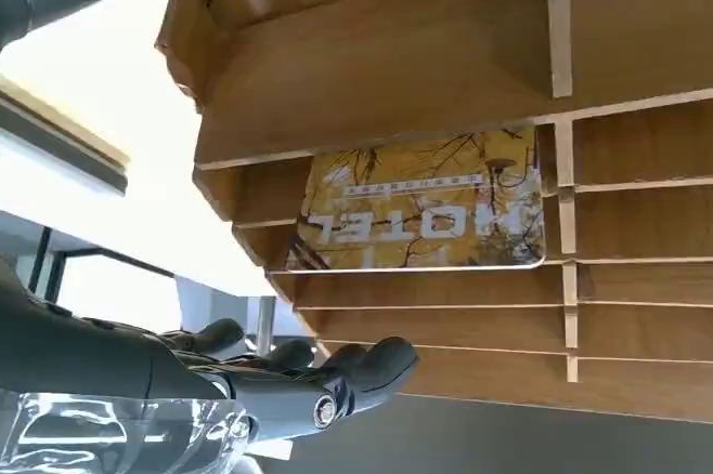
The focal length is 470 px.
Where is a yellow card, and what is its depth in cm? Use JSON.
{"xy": [424, 202], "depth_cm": 10.0}
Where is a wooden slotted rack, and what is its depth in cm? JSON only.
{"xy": [488, 73], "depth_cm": 10.5}
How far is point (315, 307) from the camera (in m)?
0.188
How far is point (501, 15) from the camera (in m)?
0.109
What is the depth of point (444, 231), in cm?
9.4
